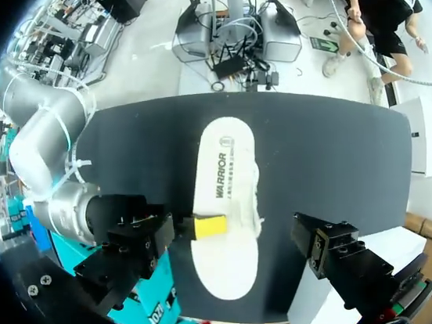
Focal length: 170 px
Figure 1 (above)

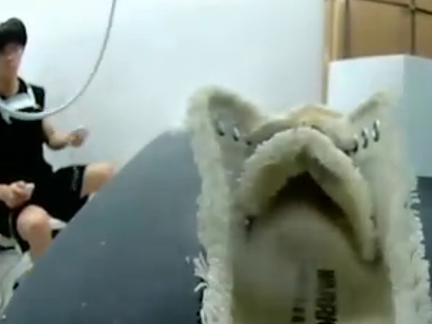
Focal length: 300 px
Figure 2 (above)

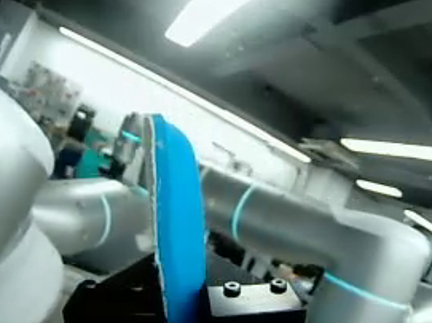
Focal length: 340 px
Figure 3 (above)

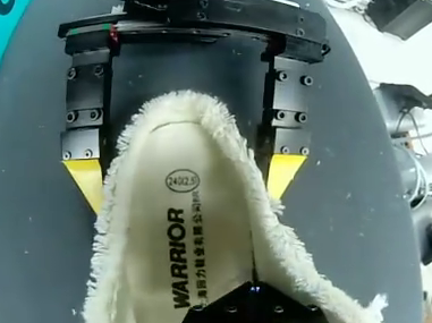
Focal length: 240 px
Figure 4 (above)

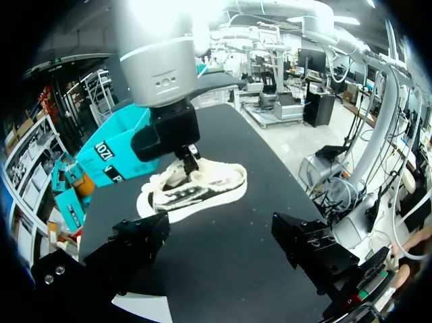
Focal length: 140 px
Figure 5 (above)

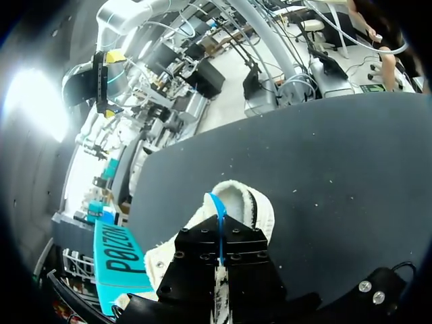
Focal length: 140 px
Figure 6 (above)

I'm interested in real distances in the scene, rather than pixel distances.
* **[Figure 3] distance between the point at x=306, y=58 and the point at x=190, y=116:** 2046 mm
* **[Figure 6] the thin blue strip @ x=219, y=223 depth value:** 100 mm
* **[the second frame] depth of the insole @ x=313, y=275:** 109 mm
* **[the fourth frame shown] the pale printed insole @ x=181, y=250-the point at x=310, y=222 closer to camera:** the pale printed insole @ x=181, y=250
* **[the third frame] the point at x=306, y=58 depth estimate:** 3417 mm
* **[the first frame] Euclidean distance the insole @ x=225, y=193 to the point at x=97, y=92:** 1821 mm
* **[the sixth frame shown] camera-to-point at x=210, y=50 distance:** 3153 mm
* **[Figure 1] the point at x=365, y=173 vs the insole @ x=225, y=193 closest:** the insole @ x=225, y=193
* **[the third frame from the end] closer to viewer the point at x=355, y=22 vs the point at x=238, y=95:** the point at x=238, y=95
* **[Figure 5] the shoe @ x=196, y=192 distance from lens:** 258 mm
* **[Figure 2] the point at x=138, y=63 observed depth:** 1521 mm
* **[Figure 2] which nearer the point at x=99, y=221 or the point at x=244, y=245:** the point at x=244, y=245
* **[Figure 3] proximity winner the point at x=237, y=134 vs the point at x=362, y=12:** the point at x=362, y=12
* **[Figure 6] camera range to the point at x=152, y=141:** 2944 mm
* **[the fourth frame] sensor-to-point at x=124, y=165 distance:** 100 mm
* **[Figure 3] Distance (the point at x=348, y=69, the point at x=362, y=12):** 1106 mm
